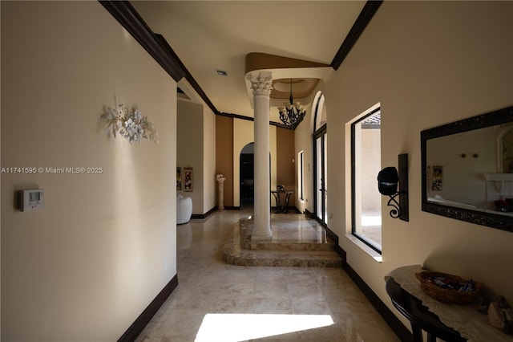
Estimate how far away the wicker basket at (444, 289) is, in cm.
138.4
